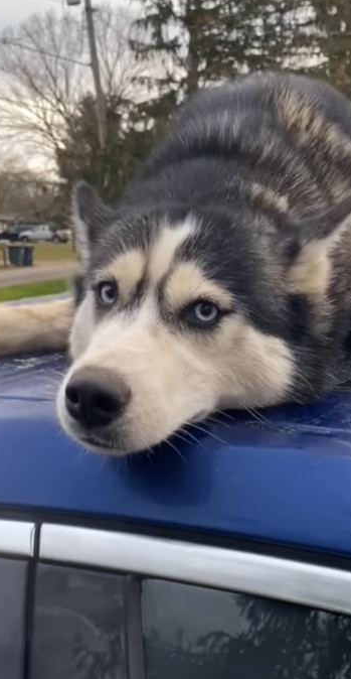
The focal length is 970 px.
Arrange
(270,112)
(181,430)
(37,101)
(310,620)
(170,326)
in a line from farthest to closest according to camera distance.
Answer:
(37,101) > (270,112) > (170,326) > (181,430) > (310,620)

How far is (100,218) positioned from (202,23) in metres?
28.5

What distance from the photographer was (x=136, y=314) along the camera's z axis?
97.5 inches

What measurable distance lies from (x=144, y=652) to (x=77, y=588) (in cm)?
13

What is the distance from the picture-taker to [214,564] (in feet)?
4.34

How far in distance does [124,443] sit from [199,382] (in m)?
0.55

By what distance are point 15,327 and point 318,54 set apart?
107ft

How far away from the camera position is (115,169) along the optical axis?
27849 millimetres

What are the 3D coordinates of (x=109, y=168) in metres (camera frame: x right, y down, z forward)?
(-1.91, -4.92, 27.81)

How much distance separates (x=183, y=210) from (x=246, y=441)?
1.37 m

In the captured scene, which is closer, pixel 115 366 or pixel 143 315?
pixel 115 366

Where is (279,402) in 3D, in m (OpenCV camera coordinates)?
(0.23, 0.14, 2.12)

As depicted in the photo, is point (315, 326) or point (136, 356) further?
point (315, 326)

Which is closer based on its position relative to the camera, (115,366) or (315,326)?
(115,366)

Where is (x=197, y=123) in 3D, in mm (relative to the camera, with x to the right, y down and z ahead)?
(86, -841, 3766)

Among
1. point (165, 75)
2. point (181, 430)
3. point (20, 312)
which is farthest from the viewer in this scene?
point (165, 75)

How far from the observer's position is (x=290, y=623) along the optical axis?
1294 mm

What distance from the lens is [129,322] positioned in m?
2.42

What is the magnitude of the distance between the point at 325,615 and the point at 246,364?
4.04ft

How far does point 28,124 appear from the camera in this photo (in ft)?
157

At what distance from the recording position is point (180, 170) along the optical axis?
333cm

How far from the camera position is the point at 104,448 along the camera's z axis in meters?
1.67

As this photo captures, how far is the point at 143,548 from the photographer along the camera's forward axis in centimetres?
136
